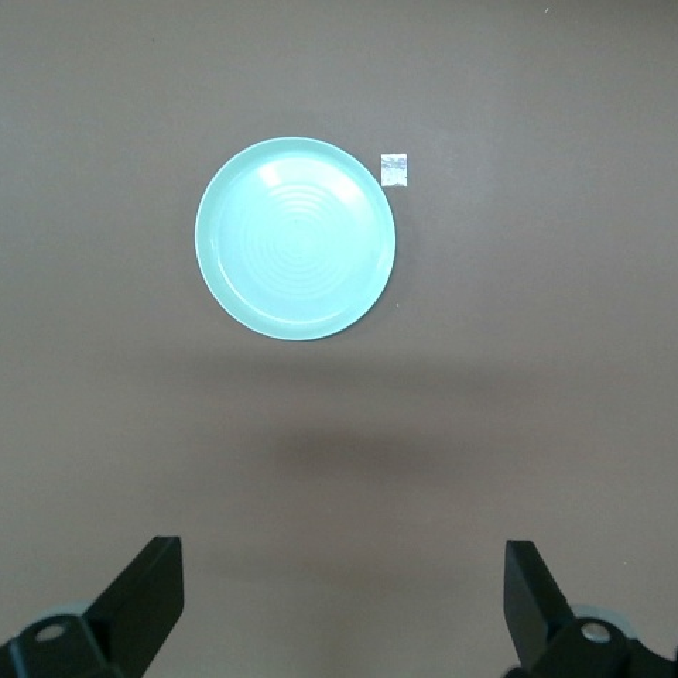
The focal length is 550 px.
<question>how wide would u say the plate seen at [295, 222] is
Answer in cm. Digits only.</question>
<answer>18.5</answer>
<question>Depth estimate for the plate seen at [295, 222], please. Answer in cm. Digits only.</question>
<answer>51.2</answer>
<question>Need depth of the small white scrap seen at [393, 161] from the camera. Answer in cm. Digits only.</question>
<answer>50.6</answer>
